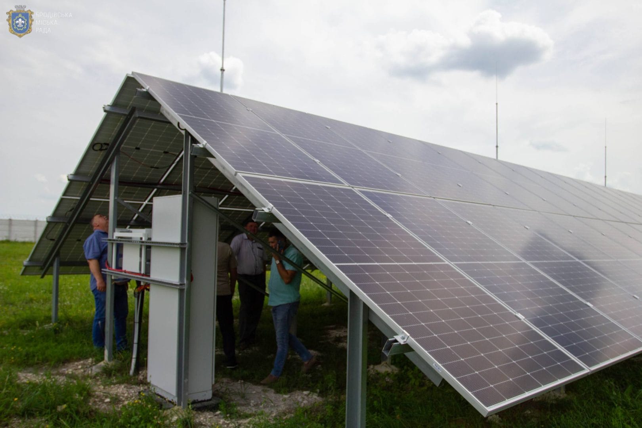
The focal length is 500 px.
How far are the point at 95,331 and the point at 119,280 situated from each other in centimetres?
143

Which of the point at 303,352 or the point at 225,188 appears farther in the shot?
the point at 225,188

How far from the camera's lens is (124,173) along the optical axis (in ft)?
30.5

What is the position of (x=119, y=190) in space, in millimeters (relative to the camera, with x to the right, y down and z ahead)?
(-3950, -470, 9812)

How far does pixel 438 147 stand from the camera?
1216cm

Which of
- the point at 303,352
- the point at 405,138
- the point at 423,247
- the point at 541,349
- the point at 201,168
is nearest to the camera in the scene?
the point at 541,349

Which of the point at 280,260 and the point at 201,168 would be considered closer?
the point at 280,260

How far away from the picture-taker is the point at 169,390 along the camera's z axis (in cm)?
662

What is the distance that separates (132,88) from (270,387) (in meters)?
4.87

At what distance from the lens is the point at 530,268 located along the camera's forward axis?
6.23 meters

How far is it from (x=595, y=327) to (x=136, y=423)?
5.24m

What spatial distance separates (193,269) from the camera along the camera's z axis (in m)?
6.67

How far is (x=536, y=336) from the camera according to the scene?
181 inches

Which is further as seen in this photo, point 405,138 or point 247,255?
point 405,138

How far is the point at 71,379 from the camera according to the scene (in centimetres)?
739

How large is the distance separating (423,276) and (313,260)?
3.50ft

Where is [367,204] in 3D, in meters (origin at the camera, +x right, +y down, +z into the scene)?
(0.56, -0.12, 6.01)

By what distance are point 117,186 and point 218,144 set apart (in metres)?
3.25

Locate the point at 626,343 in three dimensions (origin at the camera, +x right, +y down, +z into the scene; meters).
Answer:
(3.25, 1.38, 5.33)

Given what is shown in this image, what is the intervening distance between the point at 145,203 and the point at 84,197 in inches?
51.4

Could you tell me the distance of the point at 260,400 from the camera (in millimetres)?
6891

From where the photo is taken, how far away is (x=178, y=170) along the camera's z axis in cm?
955

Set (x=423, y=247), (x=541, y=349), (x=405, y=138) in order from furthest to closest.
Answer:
(x=405, y=138), (x=423, y=247), (x=541, y=349)
